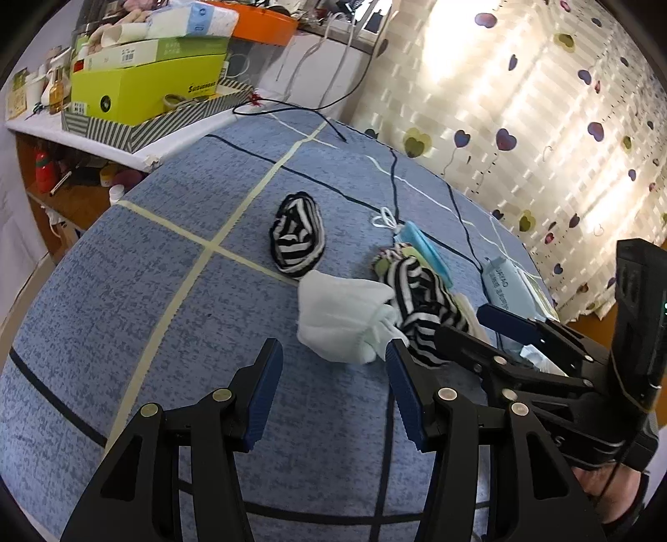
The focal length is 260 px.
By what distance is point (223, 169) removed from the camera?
0.789 feet

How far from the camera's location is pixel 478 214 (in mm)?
537

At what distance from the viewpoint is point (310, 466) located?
0.121m

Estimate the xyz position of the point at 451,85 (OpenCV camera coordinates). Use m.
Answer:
(0.272, -0.442, 0.411)

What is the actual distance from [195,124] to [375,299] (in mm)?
368

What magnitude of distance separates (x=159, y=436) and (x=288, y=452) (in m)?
0.091

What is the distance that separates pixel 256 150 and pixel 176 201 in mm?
142

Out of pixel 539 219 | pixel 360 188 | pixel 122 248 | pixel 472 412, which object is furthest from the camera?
pixel 539 219

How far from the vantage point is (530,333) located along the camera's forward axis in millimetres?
149

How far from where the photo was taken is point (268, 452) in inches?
4.64

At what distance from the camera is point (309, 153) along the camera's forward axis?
0.337 m

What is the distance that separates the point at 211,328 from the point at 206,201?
12.3cm

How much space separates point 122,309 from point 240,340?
8.4 cm

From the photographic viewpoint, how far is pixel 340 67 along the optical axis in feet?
1.589

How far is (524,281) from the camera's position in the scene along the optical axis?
27.5 cm

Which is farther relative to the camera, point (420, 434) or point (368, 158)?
point (368, 158)

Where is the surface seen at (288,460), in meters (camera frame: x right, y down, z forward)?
(-0.025, 0.104, 0.119)

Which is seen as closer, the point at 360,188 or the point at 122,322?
the point at 122,322

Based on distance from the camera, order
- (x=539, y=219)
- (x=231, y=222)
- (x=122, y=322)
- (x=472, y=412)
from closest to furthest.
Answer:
(x=472, y=412) → (x=122, y=322) → (x=231, y=222) → (x=539, y=219)

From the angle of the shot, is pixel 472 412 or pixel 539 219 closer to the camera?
pixel 472 412

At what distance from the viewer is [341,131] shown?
464mm

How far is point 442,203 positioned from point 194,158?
0.432 meters

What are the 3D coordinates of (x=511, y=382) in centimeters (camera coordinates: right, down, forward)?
(8.9, 5.1, 9.6)
